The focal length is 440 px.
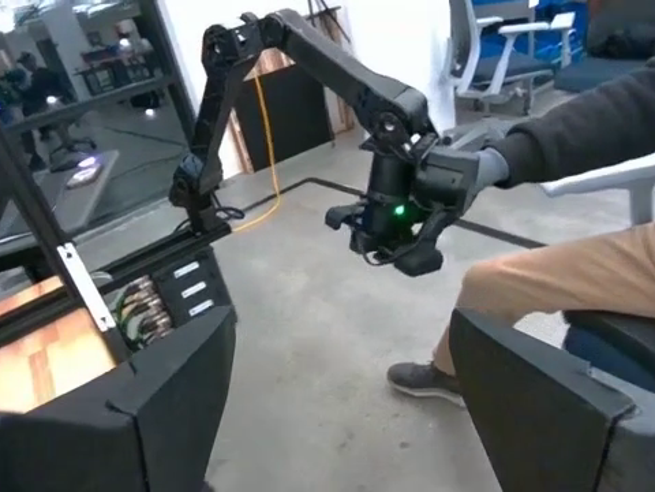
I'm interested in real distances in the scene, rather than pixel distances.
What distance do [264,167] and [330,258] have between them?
1.722m

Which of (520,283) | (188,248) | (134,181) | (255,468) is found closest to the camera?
(520,283)

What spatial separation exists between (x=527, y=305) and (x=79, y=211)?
89.1 centimetres

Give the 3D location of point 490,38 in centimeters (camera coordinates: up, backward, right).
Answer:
(129.7, -283.4, 101.7)

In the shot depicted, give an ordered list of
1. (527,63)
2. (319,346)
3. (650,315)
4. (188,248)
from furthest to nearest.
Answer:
(527,63), (319,346), (188,248), (650,315)

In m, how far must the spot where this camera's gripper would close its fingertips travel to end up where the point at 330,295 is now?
1.918

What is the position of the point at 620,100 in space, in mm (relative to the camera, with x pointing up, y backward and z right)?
(157, -494, 314)

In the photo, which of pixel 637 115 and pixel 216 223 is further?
pixel 216 223

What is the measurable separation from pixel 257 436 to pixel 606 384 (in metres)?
1.501

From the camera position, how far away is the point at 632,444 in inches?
2.21

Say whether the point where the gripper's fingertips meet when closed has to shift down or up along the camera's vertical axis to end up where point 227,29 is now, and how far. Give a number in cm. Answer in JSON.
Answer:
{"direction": "up", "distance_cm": 30.6}

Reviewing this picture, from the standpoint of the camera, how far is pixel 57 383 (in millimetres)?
562

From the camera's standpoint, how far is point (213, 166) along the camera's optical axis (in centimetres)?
77.5

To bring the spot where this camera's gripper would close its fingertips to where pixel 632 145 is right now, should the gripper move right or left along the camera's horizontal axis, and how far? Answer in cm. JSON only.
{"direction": "right", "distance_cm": 32.8}

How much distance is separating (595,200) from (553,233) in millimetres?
382

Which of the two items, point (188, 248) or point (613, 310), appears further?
point (188, 248)

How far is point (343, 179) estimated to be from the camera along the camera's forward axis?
322.4 cm

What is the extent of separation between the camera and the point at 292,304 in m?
2.018

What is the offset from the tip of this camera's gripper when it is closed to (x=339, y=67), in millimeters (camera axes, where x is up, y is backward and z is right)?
(230, -413, 9)

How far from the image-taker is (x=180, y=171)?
2.497ft

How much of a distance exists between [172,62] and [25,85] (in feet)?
3.409

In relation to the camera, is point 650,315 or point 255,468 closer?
point 650,315

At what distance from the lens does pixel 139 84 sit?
3.269 meters

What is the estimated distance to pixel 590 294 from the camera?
1.999 ft

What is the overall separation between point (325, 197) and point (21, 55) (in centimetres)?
233.8

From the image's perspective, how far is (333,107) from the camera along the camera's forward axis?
3948mm

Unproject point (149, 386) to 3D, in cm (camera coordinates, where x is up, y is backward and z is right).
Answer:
(-2.1, -6.4, -2.7)
